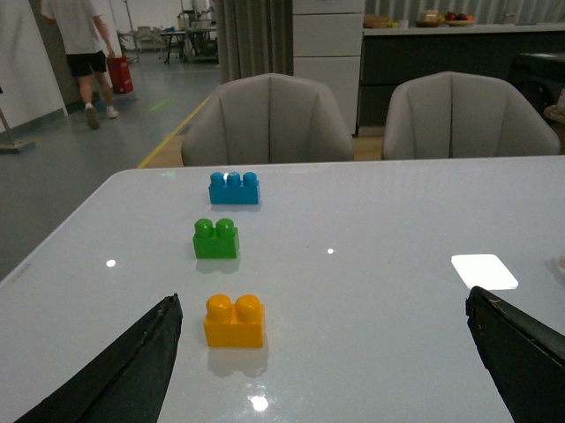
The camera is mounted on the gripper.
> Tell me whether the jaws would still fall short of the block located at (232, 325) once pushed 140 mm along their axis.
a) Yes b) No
a) Yes
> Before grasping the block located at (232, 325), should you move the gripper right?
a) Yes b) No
b) No
